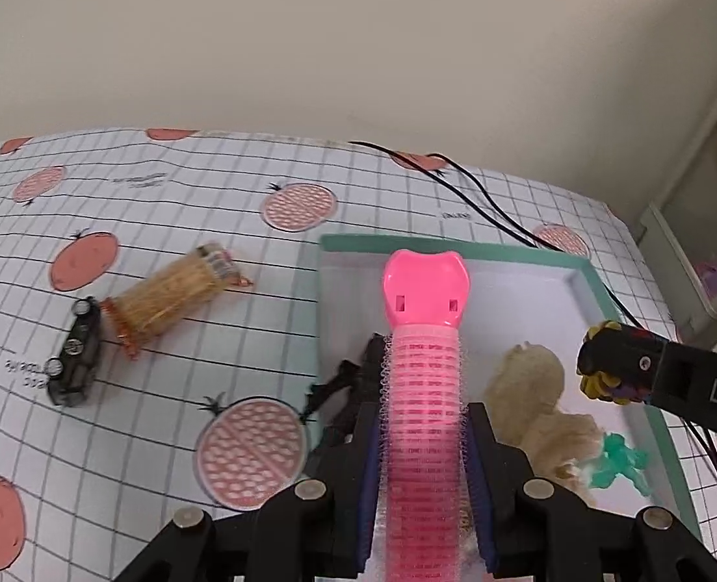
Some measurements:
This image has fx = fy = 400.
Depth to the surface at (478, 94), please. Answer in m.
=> Looks like 0.410m.
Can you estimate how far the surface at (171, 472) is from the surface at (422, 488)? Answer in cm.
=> 16.0cm or so.
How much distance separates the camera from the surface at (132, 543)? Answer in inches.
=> It's about 6.2in away.
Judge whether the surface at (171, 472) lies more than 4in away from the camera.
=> Yes.
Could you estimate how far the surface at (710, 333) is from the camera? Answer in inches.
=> Approximately 13.2in.
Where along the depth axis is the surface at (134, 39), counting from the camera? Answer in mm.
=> About 366mm from the camera.
